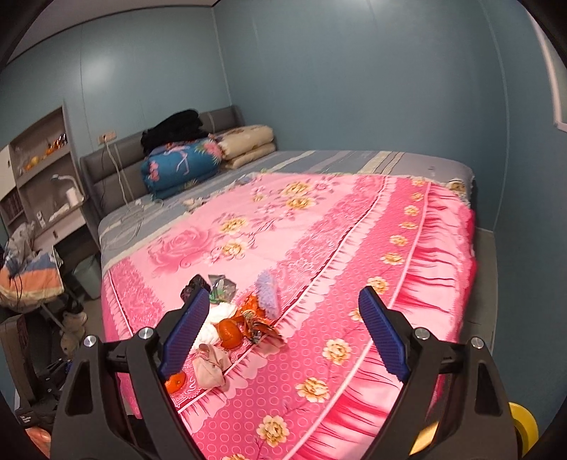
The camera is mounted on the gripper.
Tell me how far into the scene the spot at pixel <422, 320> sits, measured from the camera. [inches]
Approx. 12.6in.

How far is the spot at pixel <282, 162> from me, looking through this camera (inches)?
Approx. 65.4in.

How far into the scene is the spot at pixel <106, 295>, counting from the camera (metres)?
Approx. 0.565m.

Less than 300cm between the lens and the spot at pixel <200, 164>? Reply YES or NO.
YES.

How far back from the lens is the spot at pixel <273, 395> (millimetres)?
Approx. 269mm.

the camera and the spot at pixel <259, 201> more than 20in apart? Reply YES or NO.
YES.

